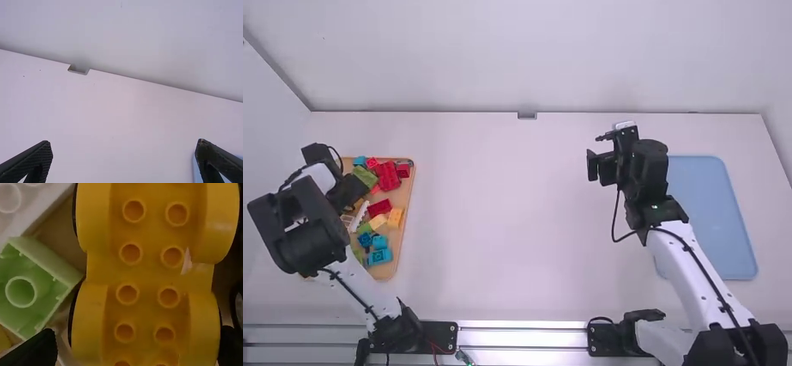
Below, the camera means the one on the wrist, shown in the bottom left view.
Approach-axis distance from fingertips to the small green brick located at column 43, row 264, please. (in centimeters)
1.0 centimeters or so.

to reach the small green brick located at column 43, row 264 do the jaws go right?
nope

